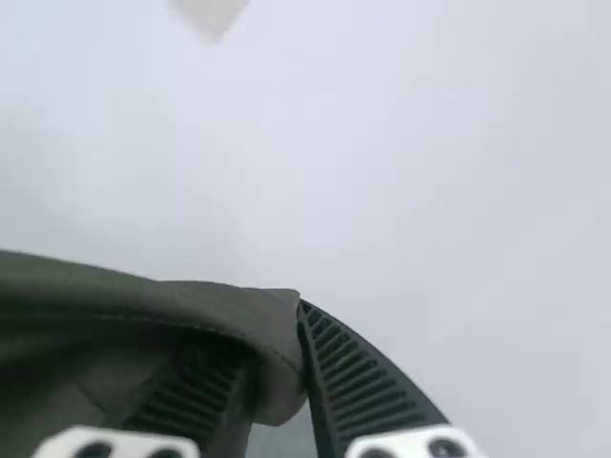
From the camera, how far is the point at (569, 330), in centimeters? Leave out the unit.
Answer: 50
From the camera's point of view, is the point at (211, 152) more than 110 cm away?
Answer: no
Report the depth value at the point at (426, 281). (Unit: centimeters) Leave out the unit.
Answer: 50
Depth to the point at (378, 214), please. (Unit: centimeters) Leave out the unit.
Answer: 49
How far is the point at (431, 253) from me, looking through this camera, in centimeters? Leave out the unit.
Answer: 49
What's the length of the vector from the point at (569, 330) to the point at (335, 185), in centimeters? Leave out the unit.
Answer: 32
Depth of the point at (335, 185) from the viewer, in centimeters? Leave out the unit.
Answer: 49
